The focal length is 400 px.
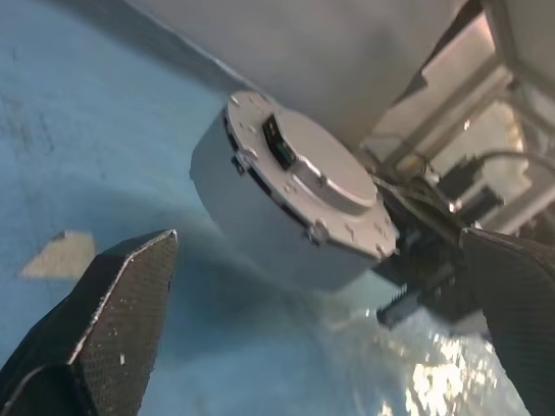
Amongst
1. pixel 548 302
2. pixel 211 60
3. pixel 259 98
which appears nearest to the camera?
pixel 548 302

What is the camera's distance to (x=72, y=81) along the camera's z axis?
0.937 ft

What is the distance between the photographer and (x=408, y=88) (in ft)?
3.12

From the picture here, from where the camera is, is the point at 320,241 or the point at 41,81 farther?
the point at 41,81

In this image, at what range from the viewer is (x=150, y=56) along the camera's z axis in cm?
43.7

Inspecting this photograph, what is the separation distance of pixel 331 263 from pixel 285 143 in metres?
0.05

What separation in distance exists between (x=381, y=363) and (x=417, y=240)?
0.11 m

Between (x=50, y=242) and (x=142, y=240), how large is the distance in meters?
0.10

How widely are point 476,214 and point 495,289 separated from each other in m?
0.17

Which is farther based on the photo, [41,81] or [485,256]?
[41,81]

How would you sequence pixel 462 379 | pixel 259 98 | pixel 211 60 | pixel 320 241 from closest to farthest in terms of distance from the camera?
pixel 320 241
pixel 259 98
pixel 462 379
pixel 211 60

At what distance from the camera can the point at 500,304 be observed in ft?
0.28

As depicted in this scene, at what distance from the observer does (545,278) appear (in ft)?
0.24

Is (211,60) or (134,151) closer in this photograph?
(134,151)

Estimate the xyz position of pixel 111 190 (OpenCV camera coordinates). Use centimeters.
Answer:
(-9.1, -1.0, 22.0)

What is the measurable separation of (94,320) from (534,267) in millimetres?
79

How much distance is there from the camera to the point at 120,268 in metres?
0.07

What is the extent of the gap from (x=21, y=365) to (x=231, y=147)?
0.09 meters

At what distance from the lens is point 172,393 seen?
0.15m

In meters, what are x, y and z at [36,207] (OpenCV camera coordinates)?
(-0.106, 0.000, 0.174)

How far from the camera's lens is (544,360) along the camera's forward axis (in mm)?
72

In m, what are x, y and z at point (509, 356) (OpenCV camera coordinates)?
(0.048, 0.031, 0.081)

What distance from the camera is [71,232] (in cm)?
17.6
